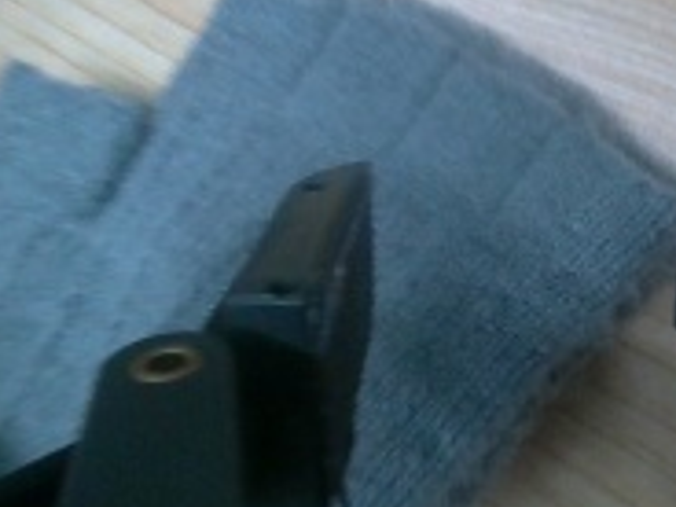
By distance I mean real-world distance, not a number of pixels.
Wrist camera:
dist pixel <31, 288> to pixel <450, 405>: 0.078 metres
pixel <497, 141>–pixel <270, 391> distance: 0.057 metres
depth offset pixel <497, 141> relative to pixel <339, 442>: 0.033 metres
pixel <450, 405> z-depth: 0.102 metres
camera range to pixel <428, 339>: 0.107 metres
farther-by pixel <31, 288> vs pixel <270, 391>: 0.067 metres
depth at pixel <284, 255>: 0.080 metres
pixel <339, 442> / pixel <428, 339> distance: 0.029 metres
